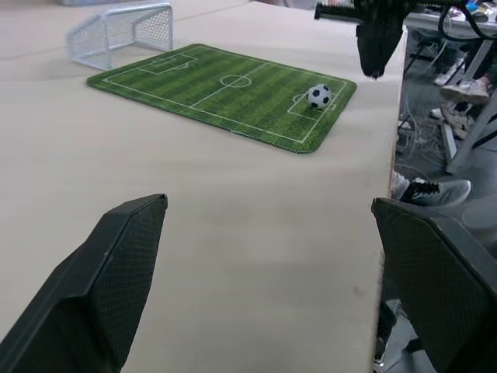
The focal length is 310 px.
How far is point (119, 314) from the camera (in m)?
0.07
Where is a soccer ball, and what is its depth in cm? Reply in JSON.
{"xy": [320, 93], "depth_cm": 27.7}
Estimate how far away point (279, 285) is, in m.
0.14
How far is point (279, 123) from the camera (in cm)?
25.4
